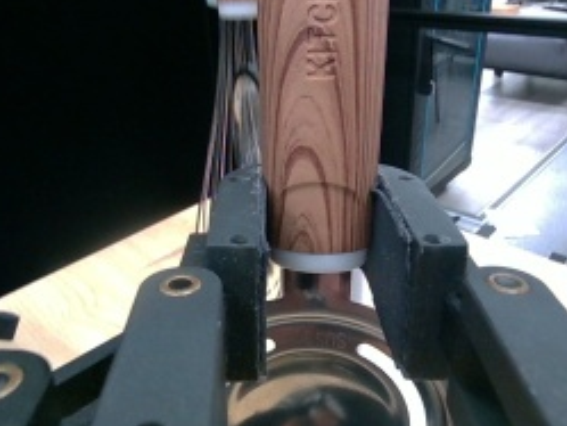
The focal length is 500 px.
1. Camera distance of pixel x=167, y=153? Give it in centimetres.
Looks like 136.5 cm.
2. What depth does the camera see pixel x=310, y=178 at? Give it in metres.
The depth is 0.093 m.
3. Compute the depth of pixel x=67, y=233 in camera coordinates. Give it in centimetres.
I'd estimate 123.9 cm.
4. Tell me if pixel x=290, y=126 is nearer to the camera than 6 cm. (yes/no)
No
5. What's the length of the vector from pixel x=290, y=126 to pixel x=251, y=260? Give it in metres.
The distance is about 0.029 m.
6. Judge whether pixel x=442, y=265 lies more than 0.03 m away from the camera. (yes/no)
Yes
